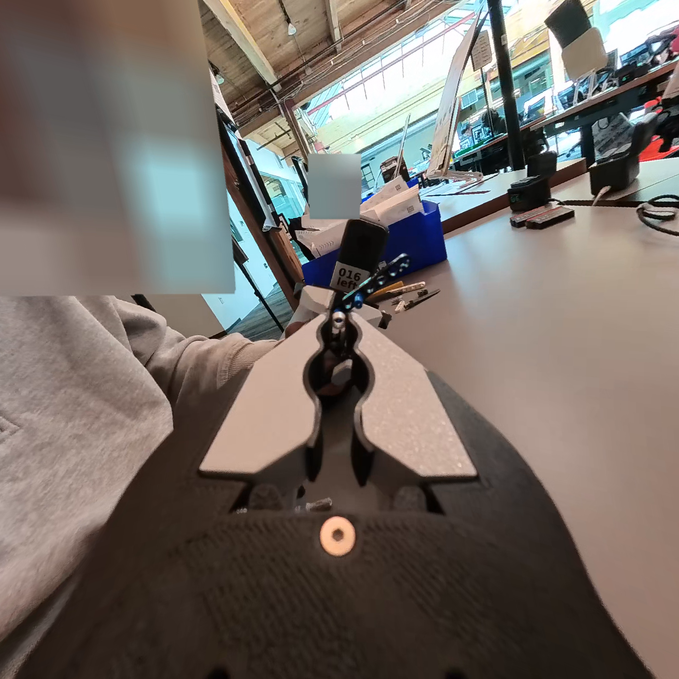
Prompt: how far point 295,351 from point 46,626
Use mm.
Response: 256 millimetres

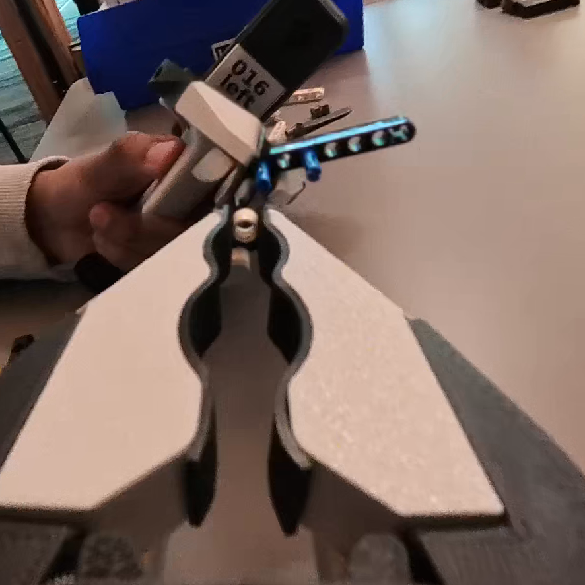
Prompt: how far point 166,151 from point 539,520
Use mm.
Response: 201 millimetres

